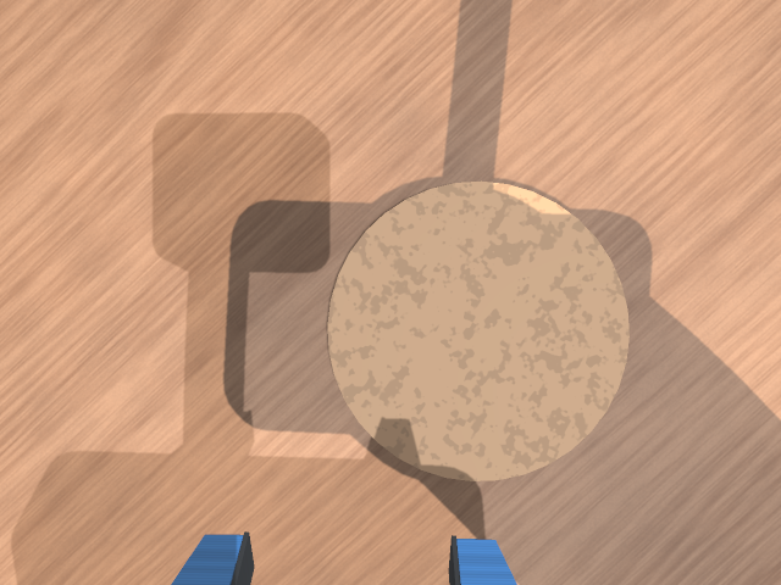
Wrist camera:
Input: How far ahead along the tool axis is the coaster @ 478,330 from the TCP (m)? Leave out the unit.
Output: 0.08
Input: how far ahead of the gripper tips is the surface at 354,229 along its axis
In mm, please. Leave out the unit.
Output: 105
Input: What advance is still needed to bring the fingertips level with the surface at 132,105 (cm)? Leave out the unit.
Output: 13
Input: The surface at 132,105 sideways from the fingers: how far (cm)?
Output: 8 left
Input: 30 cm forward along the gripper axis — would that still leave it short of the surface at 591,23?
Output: No
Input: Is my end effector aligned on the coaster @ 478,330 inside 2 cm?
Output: No
